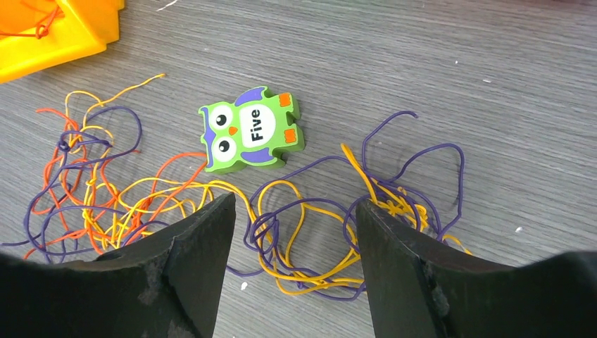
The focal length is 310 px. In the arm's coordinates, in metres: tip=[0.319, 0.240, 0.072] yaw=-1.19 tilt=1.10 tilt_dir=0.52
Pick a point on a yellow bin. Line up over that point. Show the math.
Yellow bin: pixel (82, 32)
Where the gripper would land: (313, 210)
Error right in the image: about -0.170 m
Error up in the image: about 0.134 m
Image right, in the arm's axes = (cos(yaw), sin(yaw)) = (cos(-1.19), sin(-1.19)) = (0.372, -0.928)
Image up, in the arm's axes = (-sin(yaw), cos(yaw)) = (0.928, 0.372)
Move = error right * image right + error up * image up = -0.170 * (0.372, -0.928) + 0.134 * (0.928, 0.372) = (0.061, 0.208) m
New position = tip + move = (0.319, 0.240) + (0.061, 0.208) = (0.380, 0.448) m
Distance to move = sqrt(0.061^2 + 0.208^2) = 0.217 m
Lined up before the move (within 0.02 m)? 0.217 >= 0.02, so no
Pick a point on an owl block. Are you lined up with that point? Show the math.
Owl block: pixel (253, 132)
Where the gripper would land: (313, 210)
Error right in the image: about -0.038 m
Error up in the image: about 0.052 m
Image right, in the arm's axes = (cos(yaw), sin(yaw)) = (cos(-1.19), sin(-1.19)) = (0.372, -0.928)
Image up, in the arm's axes = (-sin(yaw), cos(yaw)) = (0.928, 0.372)
Move = error right * image right + error up * image up = -0.038 * (0.372, -0.928) + 0.052 * (0.928, 0.372) = (0.034, 0.055) m
New position = tip + move = (0.319, 0.240) + (0.034, 0.055) = (0.353, 0.295) m
Distance to move = sqrt(0.034^2 + 0.055^2) = 0.065 m
Lined up (within 0.02 m)? 0.065 >= 0.02, so no
